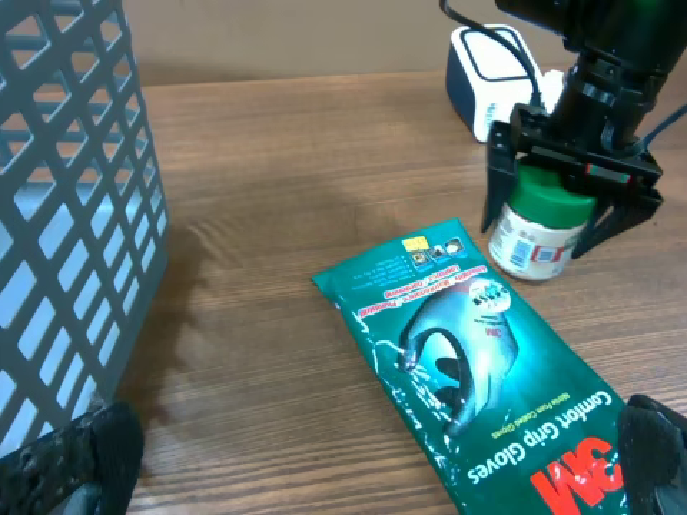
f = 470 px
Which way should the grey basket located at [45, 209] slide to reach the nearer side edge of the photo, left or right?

Left

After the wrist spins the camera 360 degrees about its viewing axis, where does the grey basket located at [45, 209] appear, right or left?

Left

